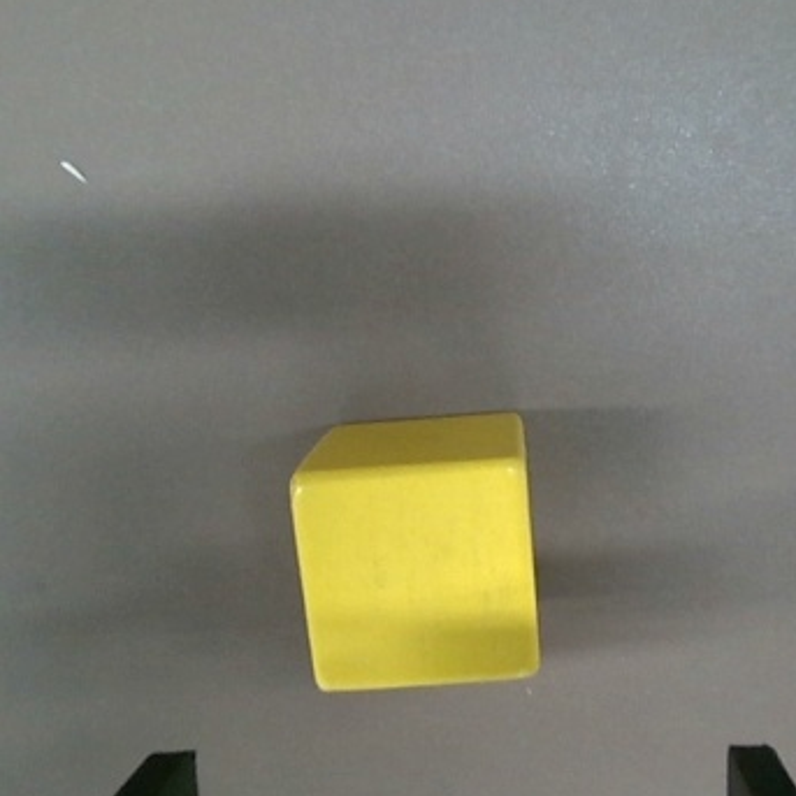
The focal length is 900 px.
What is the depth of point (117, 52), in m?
0.211
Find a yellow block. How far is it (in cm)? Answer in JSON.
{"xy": [407, 509], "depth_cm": 18.8}
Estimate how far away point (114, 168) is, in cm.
21.7
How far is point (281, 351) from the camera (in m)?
0.228
